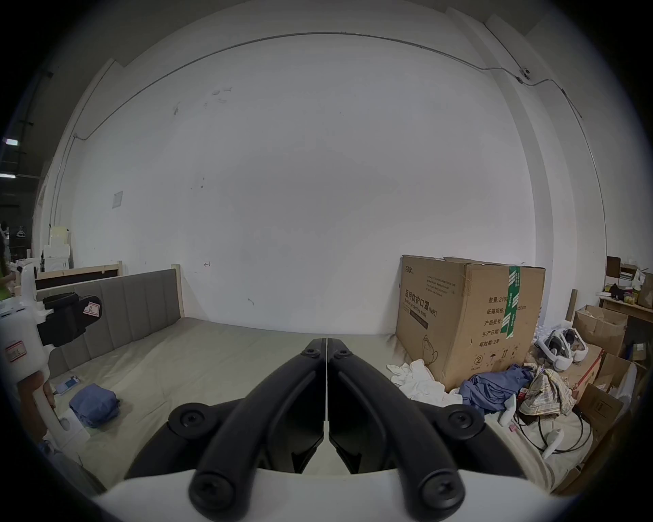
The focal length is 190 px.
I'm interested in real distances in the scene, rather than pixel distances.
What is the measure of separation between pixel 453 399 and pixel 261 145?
5.323ft

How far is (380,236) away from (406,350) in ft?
2.178

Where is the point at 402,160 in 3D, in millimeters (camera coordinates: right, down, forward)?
(489, -647, 1066)

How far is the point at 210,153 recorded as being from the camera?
3.600ft

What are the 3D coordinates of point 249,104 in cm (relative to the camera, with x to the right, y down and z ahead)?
(-57.8, -118.3, 106.5)

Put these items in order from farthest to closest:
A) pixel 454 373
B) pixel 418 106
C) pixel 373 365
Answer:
pixel 418 106
pixel 373 365
pixel 454 373

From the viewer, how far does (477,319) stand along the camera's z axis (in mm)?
501

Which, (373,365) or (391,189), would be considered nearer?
(373,365)

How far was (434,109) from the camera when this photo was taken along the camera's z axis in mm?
1020

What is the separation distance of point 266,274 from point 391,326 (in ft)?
2.790

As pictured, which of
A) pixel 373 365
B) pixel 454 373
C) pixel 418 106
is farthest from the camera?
pixel 418 106

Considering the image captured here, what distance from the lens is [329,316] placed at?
3.762ft

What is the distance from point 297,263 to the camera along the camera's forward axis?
1.132 metres

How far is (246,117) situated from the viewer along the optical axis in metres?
1.073

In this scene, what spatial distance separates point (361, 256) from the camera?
1.119 m

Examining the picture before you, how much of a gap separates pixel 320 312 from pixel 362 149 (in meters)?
1.050

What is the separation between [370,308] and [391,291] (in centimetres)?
16.3

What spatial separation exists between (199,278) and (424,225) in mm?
1538

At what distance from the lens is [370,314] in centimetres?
114.3

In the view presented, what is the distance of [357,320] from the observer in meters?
1.146

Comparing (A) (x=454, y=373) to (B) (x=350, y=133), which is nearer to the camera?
(A) (x=454, y=373)

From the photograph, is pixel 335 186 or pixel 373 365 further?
pixel 335 186

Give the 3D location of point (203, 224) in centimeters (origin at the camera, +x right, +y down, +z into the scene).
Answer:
(-83.2, -25.2, 113.2)
